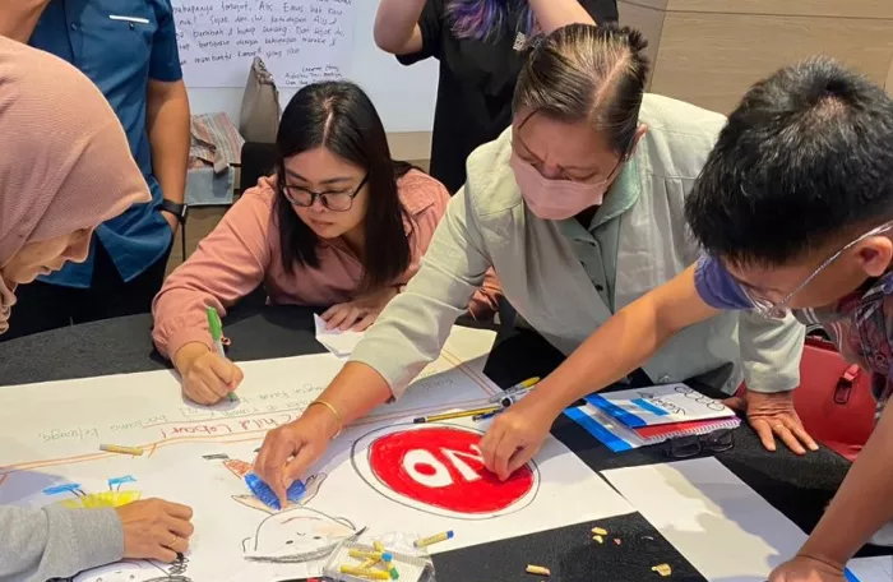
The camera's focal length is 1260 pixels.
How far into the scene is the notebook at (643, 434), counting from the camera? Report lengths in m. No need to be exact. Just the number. 1.6
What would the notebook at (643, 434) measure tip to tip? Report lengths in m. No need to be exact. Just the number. 0.2
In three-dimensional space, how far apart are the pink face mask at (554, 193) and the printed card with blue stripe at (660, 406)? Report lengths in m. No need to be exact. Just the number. 0.3
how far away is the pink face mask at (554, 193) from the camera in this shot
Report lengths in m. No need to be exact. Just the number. 1.6
